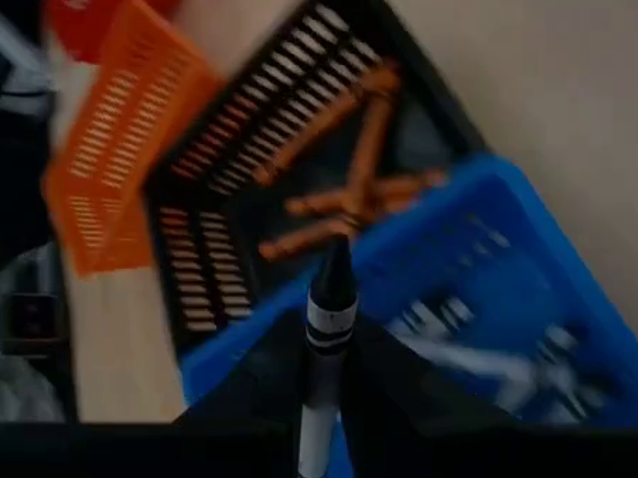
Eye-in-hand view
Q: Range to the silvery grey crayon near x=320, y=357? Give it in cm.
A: It's roughly 8.3 cm from the lens.
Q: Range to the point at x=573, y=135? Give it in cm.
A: It's roughly 17.0 cm from the lens.
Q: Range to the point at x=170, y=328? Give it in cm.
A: It's roughly 20.0 cm from the lens.
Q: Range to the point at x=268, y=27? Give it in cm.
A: It's roughly 28.5 cm from the lens.
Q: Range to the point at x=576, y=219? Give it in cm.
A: It's roughly 16.5 cm from the lens.
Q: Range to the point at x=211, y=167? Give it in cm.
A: It's roughly 25.1 cm from the lens.
